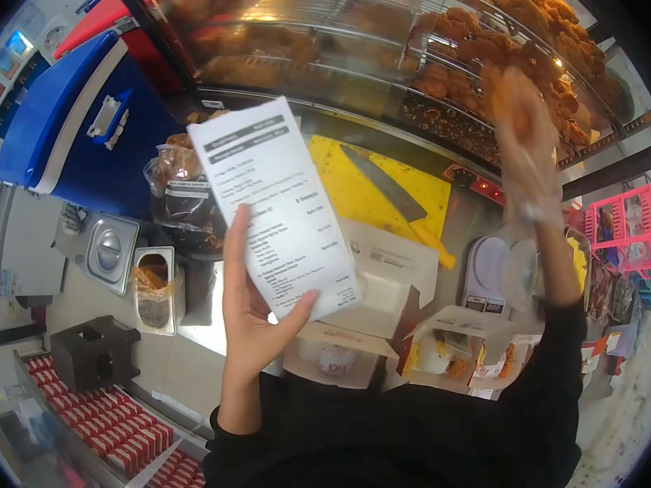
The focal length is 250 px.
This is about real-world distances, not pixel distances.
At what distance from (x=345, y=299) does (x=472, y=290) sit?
42.4 cm

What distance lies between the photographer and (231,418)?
0.231 meters

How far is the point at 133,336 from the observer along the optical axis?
3.730 ft

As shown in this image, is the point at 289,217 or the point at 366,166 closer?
the point at 289,217

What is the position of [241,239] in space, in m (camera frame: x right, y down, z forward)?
(-0.062, -0.003, 0.178)

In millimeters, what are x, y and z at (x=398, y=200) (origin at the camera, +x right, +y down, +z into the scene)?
(159, -94, 523)

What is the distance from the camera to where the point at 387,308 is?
20.12 inches

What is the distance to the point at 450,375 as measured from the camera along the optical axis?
452 millimetres

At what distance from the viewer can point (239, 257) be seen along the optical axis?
17.7cm

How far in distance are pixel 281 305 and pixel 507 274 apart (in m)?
0.565

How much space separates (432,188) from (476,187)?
10.7 centimetres

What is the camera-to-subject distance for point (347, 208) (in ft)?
1.743

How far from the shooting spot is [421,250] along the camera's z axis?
382 mm

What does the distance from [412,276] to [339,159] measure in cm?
30.2

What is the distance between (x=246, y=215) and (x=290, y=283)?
0.216ft

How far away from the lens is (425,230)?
20.13 inches

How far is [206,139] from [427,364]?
0.555 metres

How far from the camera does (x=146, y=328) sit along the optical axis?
397mm

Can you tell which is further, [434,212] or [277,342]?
[434,212]

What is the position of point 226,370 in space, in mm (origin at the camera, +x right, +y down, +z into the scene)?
(-95, 122, 206)

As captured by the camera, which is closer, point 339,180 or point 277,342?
point 277,342
